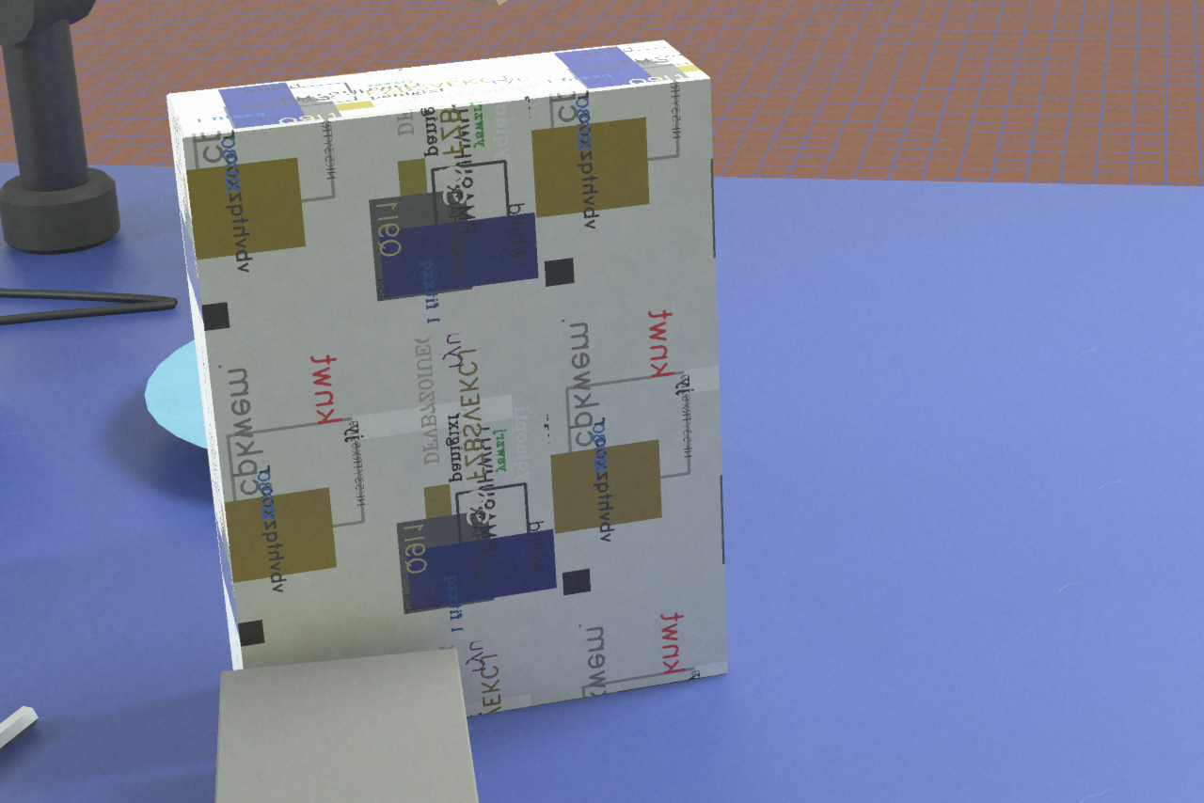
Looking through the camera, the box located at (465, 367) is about 847 millimetres away.
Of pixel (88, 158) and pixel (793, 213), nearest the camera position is pixel (793, 213).
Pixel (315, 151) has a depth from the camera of 806 millimetres.
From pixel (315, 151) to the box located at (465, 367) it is 94 millimetres.
